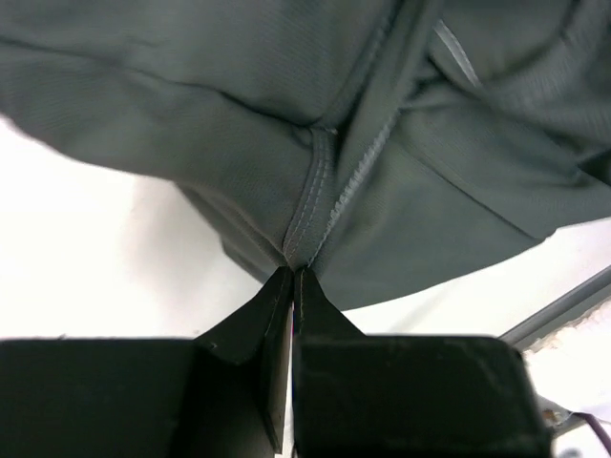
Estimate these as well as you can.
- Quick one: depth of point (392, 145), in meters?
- It's 0.168 meters away.
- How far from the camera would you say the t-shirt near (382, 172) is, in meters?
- That's 0.170 meters.
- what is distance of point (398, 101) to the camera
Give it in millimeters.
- About 158 millimeters.
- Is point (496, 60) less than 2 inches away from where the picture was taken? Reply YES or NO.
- NO
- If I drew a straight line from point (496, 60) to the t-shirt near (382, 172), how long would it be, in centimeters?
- ~6.3 centimeters
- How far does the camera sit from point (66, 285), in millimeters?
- 229 millimeters from the camera.
